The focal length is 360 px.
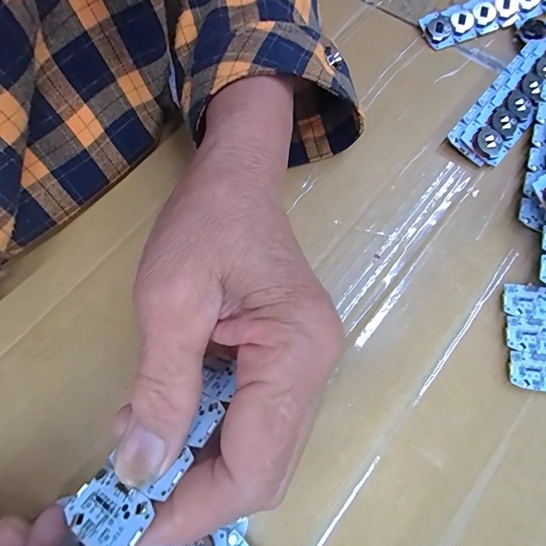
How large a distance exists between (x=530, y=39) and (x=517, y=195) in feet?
0.41

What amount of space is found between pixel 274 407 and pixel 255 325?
0.94 inches

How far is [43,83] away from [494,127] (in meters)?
0.26

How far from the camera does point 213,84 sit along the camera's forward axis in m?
0.17

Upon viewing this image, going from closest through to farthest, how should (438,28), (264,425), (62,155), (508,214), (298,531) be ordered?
(264,425), (298,531), (62,155), (508,214), (438,28)

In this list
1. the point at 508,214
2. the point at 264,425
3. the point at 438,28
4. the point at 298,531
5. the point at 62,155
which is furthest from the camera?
the point at 438,28

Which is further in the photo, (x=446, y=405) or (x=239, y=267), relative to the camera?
(x=446, y=405)

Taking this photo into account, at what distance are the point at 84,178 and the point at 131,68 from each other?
0.07m

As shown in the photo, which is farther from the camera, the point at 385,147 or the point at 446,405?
the point at 385,147

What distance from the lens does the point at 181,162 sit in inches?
9.64

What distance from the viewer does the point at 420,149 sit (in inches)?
9.31

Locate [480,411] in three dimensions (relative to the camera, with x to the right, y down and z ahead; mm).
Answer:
(104, 69, 190)

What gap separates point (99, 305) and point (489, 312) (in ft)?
0.72

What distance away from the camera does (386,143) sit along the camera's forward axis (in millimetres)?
240

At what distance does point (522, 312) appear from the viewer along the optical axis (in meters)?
0.20

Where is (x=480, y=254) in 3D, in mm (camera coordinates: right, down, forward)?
(120, -11, 213)

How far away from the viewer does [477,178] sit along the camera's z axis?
22.8cm

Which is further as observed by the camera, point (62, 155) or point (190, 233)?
point (62, 155)

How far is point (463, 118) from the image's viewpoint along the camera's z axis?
23.1 cm

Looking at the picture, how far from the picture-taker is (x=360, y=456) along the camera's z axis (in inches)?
7.31

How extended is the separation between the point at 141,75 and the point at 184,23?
3.8 centimetres

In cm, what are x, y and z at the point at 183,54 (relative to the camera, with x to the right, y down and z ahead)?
(-5.1, -12.5, 19.8)

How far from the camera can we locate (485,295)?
20.9 cm
